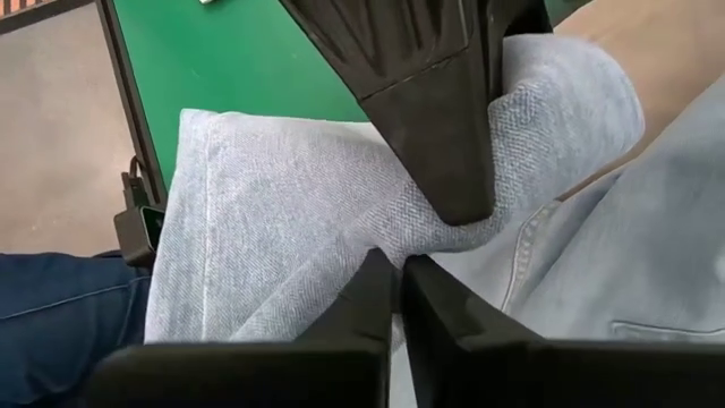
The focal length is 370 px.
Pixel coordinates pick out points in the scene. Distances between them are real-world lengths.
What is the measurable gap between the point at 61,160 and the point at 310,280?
4.965 feet

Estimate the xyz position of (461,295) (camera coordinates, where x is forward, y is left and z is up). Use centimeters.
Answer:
(7.2, -2.0, -1.8)

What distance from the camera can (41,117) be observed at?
127.7cm

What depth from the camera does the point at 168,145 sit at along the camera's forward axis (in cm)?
37.8

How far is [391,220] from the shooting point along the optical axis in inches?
4.10

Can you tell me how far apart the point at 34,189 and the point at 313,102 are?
1338 mm

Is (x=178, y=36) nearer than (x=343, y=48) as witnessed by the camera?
No

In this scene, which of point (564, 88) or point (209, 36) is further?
point (209, 36)

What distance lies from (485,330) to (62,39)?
182.7cm

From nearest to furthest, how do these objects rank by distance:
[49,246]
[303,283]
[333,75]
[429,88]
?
[429,88] → [303,283] → [333,75] → [49,246]

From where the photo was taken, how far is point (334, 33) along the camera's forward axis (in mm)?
88

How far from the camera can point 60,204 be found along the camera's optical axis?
119.7 cm

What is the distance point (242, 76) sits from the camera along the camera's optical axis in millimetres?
393

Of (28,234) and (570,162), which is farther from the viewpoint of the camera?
(28,234)

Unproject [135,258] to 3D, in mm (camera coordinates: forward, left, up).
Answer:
(299, 186, -44)

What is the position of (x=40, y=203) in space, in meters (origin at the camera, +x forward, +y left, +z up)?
(1.202, 1.066, 0.007)

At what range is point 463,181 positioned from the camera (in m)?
0.088

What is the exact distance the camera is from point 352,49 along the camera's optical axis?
0.088 meters

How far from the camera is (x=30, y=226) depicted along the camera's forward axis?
3.891ft

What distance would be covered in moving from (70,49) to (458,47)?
1.748 m

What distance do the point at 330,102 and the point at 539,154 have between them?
31.1 centimetres

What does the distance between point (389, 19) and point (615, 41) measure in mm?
268

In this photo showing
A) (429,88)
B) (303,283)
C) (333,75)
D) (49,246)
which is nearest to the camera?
(429,88)
